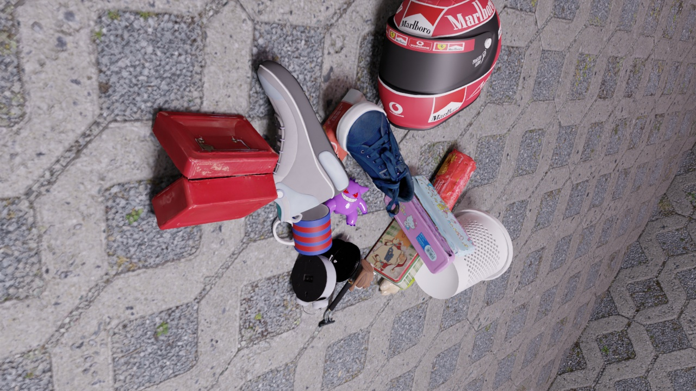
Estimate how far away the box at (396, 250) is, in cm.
115.7
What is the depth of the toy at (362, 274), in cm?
112.4
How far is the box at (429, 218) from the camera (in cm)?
110.1
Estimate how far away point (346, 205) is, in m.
0.982
